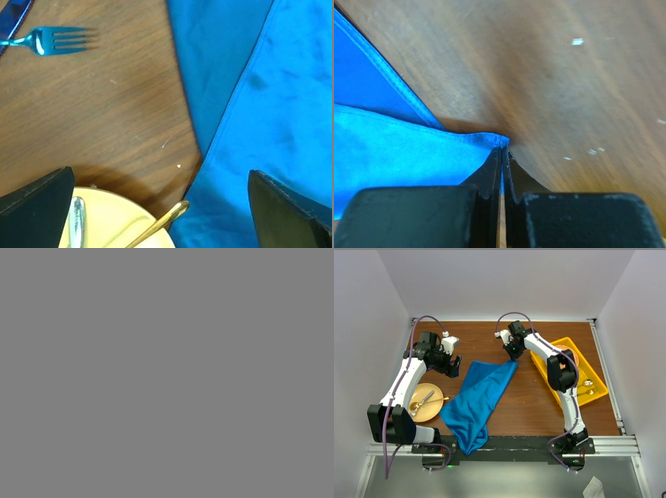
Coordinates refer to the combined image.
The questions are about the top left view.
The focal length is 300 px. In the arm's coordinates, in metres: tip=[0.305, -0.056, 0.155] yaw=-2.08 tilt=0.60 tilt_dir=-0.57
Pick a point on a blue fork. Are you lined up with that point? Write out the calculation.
Blue fork: pixel (51, 39)
Where the gripper would land, going straight down: (158, 114)
Offset right in the picture ≈ -0.092 m
Offset up in the picture ≈ 0.068 m
Picture right, in the arm's axes = (cos(yaw), sin(yaw)) = (cos(-2.08), sin(-2.08)) = (-0.487, -0.873)
Picture up, in the arm's axes = (-sin(yaw), cos(yaw)) = (0.873, -0.487)
Move = offset right · picture right + offset up · picture up = -0.092 · (-0.487, -0.873) + 0.068 · (0.873, -0.487) = (0.104, 0.047) m
Target = tip + move = (0.305, -0.056) + (0.104, 0.047) = (0.409, -0.009) m
Distance to move = √(0.104² + 0.047²) = 0.114 m
Lined up (within 0.02 m)? 0.114 ≥ 0.02, so no
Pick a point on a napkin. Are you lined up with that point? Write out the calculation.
Napkin: pixel (311, 77)
Where the gripper would land, going straight down: (158, 114)
Offset right in the picture ≈ 0.144 m
Offset up in the picture ≈ 0.036 m
Picture right, in the arm's axes = (cos(yaw), sin(yaw)) = (cos(-2.08), sin(-2.08)) = (-0.487, -0.873)
Picture up, in the arm's axes = (-sin(yaw), cos(yaw)) = (0.873, -0.487)
Move = offset right · picture right + offset up · picture up = 0.144 · (-0.487, -0.873) + 0.036 · (0.873, -0.487) = (-0.039, -0.143) m
Target = tip + move = (0.305, -0.056) + (-0.039, -0.143) = (0.266, -0.199) m
Distance to move = √((-0.039)² + (-0.143)²) = 0.148 m
Lined up (within 0.02 m)? 0.148 ≥ 0.02, so no
